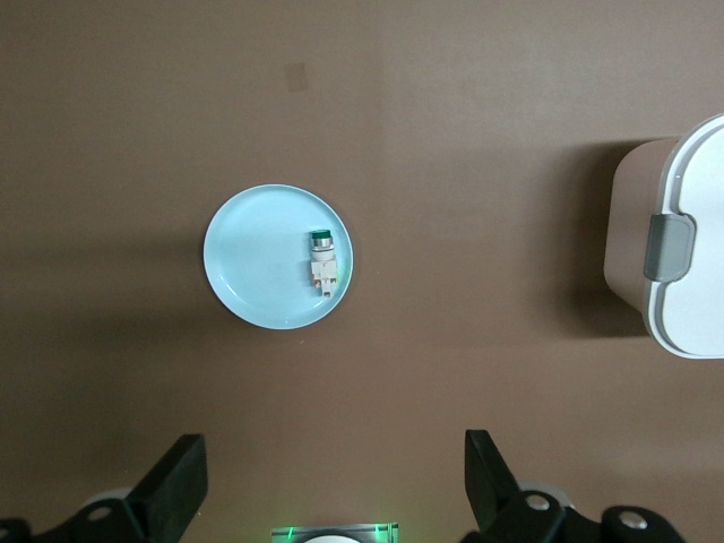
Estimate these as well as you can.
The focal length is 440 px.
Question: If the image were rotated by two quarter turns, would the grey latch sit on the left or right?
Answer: left

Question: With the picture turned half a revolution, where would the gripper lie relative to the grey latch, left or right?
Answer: right

